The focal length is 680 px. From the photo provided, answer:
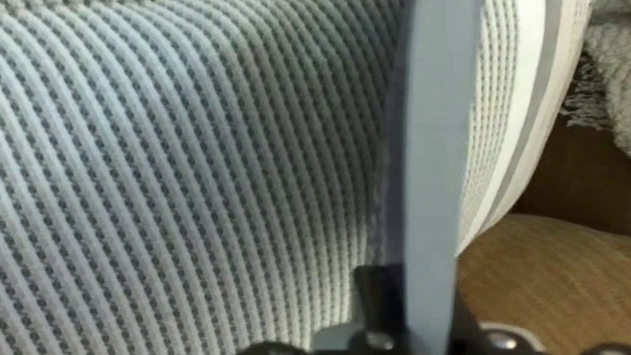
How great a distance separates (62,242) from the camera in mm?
217

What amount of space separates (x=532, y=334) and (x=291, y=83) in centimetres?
51.7

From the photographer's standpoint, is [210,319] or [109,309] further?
[210,319]

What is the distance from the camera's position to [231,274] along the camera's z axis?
10.44 inches

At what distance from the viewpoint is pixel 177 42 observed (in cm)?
25.0

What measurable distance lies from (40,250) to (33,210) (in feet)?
0.043

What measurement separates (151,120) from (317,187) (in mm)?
80

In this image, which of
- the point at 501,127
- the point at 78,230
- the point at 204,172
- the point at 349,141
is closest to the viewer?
the point at 78,230

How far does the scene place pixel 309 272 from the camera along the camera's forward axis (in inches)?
11.69

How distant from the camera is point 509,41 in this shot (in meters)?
0.385

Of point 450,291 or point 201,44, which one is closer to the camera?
point 450,291

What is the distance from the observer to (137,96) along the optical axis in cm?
23.9

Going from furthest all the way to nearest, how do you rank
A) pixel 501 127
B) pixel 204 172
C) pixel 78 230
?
pixel 501 127, pixel 204 172, pixel 78 230

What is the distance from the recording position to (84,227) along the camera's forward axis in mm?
223

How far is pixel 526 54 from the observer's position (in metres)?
0.400

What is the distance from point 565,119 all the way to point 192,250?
81.3cm

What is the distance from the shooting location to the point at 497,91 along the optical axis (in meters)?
0.399

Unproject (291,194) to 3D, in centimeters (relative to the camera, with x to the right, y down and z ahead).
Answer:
(-1.0, 0.7, 27.9)

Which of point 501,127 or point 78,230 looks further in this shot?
point 501,127

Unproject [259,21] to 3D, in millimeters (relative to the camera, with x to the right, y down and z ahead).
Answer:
(-22, -59, 267)

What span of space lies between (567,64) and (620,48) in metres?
0.482

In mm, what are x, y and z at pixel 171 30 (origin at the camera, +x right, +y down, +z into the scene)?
(-53, -53, 251)

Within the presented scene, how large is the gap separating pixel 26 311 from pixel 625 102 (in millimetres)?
859
